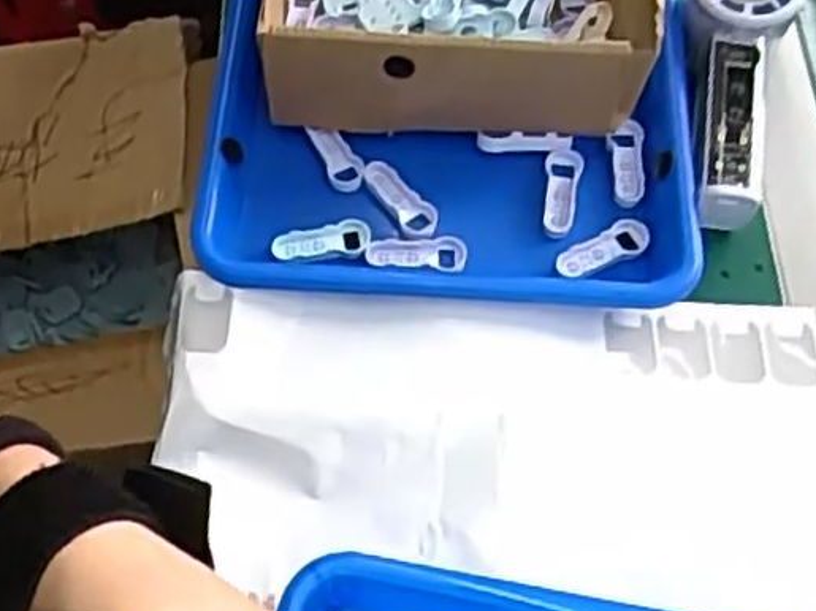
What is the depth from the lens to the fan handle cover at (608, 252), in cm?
55.2
